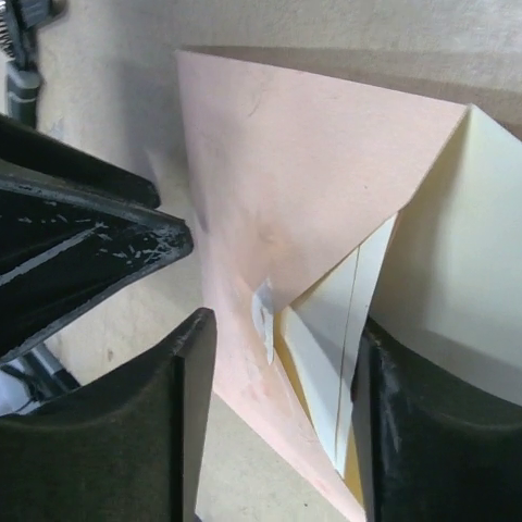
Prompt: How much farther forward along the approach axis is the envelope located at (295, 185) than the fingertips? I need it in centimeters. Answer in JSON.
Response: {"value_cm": 3}

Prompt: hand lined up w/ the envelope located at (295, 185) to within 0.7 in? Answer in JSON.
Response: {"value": false}

